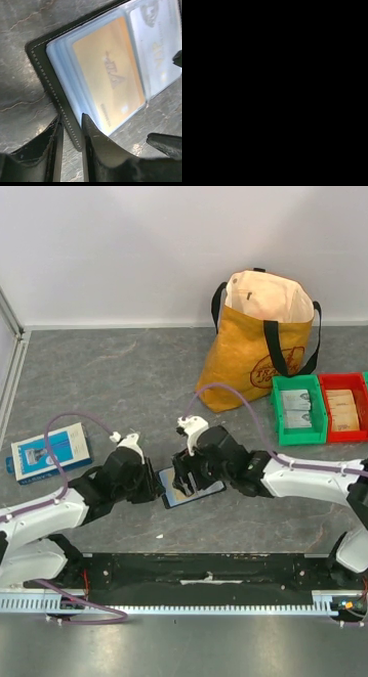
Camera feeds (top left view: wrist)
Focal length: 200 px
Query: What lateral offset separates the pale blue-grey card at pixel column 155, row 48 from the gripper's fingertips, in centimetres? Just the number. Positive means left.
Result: -7.8
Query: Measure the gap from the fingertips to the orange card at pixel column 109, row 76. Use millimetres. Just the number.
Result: 49
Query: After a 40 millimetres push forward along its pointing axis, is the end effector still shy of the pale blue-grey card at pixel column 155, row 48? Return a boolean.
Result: true
